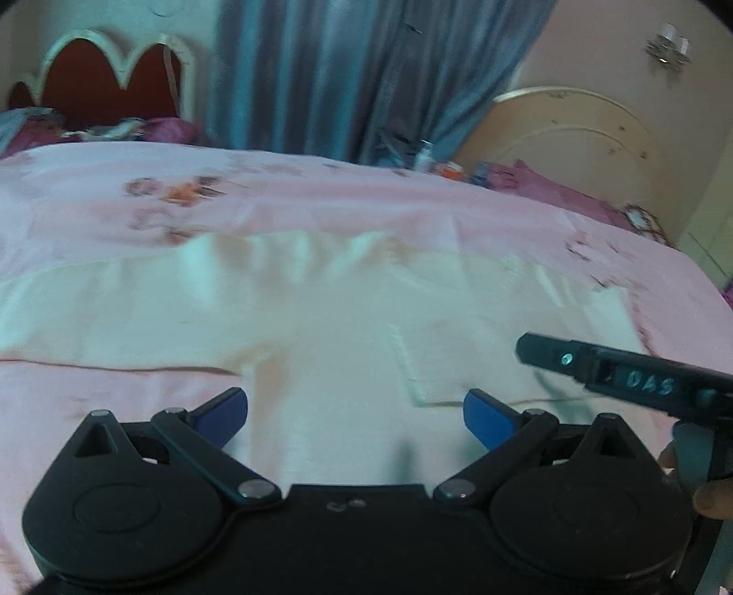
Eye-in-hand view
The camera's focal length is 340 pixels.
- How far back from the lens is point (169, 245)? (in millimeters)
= 280
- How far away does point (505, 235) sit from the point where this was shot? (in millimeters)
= 413
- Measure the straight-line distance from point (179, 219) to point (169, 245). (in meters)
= 0.040
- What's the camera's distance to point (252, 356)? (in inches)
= 8.7
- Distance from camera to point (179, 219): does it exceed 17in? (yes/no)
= No.
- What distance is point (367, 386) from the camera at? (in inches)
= 8.8
